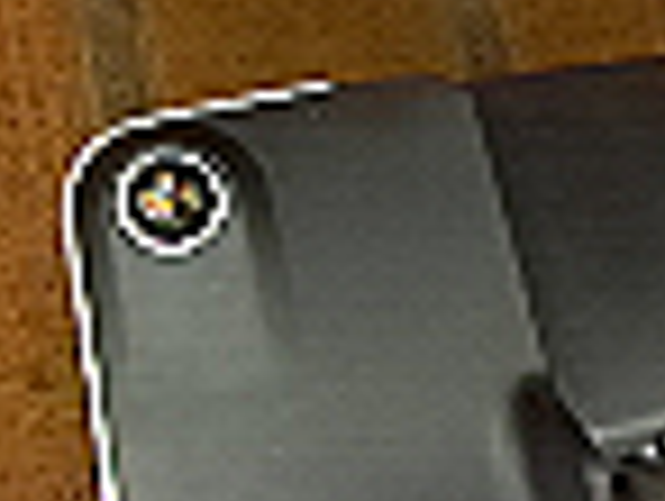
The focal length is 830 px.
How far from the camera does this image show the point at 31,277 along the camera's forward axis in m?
0.718

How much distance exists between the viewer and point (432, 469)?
0.401 meters

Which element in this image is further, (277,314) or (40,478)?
(40,478)

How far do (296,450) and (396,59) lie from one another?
0.462 m

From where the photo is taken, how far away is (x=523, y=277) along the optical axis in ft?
1.496

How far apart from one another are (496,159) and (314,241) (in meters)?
0.120

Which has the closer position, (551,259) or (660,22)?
(551,259)

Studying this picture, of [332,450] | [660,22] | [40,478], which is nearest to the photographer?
[332,450]

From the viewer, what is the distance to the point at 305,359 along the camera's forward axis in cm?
42.4

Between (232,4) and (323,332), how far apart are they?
0.442 meters

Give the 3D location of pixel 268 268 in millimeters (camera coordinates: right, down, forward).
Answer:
(-32, 10, 439)

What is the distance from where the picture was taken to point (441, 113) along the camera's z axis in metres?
0.472

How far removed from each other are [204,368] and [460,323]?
0.430 feet

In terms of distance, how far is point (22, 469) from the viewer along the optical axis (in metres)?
0.686

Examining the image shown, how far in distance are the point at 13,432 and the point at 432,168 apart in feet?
1.402

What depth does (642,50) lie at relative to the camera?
793mm

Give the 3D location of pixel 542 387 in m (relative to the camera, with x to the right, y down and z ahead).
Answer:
(0.108, 0.070, 0.412)

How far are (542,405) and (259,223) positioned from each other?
175mm

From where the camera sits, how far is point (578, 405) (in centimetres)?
45.0

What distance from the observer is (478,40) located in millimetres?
785

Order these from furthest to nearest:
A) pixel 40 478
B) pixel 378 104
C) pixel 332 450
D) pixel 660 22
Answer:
pixel 660 22, pixel 40 478, pixel 378 104, pixel 332 450

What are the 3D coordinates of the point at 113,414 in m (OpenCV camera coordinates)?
(-0.105, 0.081, 0.419)

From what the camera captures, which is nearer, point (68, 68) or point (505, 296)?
point (505, 296)
